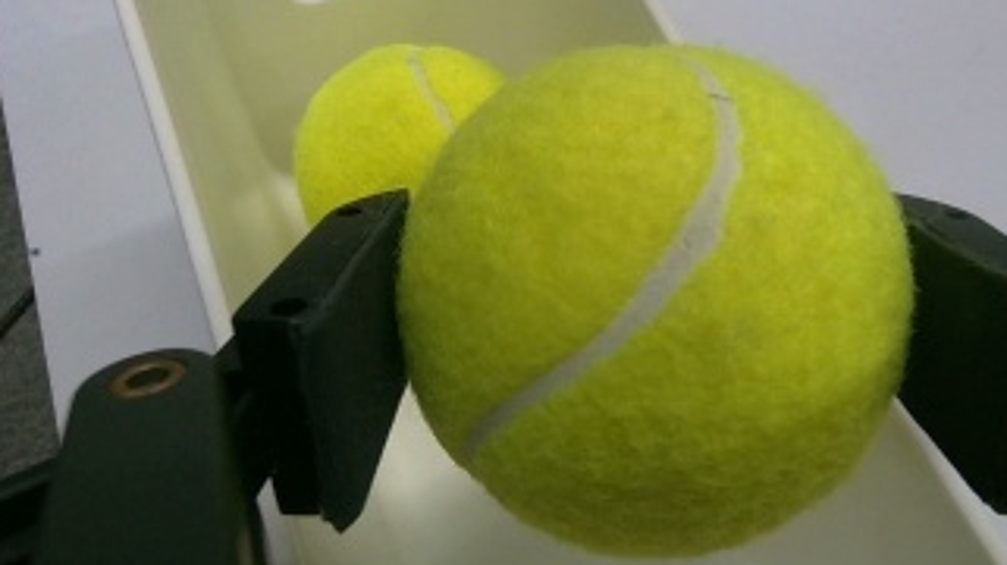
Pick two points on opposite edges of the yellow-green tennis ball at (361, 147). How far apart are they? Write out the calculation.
Physical span: about 5.4 cm
Opposite edges: (306, 216), (442, 47)
Apparent span = sqrt((442 - 306)^2 + (216 - 47)^2) = 217 px
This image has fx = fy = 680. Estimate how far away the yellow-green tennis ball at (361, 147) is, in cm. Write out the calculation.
Depth = focal length * physical span / apparent span = 680 * 5.4 / 217 = 16.9 cm
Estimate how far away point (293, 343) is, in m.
0.072
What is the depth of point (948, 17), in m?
0.287
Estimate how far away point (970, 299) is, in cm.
8.5
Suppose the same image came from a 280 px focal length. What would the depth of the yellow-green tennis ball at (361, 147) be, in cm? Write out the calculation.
Depth = focal length * physical span / apparent span = 280 * 5.4 / 217 = 7.0 cm
